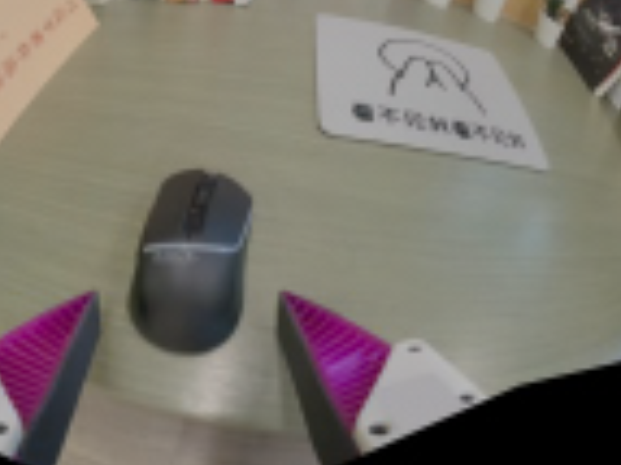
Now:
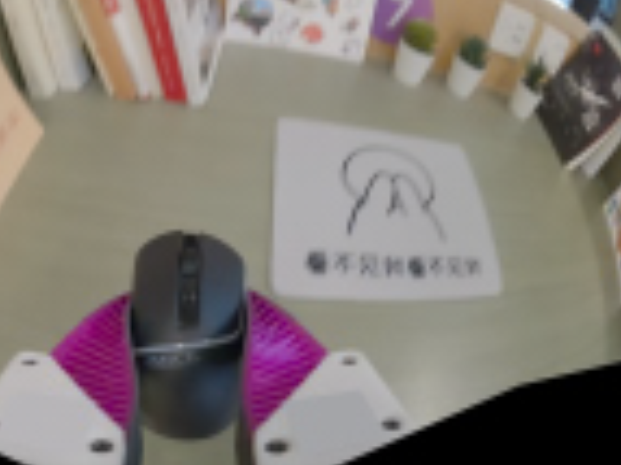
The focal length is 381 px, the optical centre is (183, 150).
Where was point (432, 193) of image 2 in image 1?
[467, 78]
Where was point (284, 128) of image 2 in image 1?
[322, 20]
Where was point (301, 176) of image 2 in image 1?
[341, 51]
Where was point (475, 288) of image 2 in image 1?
[521, 159]
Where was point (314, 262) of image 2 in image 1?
[360, 111]
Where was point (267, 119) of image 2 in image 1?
[306, 15]
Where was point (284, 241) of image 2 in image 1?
[329, 93]
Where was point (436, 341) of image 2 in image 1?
[493, 197]
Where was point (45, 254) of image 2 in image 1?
[95, 105]
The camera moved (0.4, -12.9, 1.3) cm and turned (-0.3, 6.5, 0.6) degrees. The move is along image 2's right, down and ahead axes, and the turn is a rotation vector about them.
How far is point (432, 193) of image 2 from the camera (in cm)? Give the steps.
Match in image 1: (467, 78)
Lens distortion: too large to triangulate
Depth by eye ≈ 34.1 cm
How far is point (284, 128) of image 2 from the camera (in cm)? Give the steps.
Match in image 1: (322, 20)
Lens distortion: too large to triangulate
Depth by eye ≈ 40.4 cm
